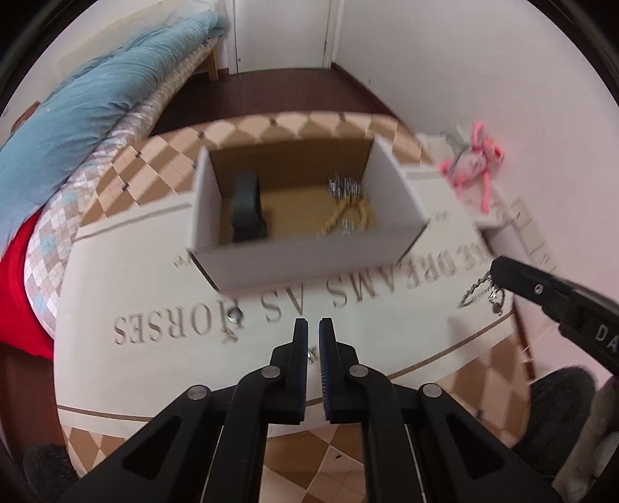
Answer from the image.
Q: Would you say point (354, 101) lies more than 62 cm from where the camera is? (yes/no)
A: yes
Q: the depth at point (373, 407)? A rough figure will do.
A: 6 cm
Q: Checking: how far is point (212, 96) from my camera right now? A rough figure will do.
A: 130 cm
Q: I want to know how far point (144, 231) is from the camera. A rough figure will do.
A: 23 cm
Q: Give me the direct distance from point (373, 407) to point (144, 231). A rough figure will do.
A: 28 cm
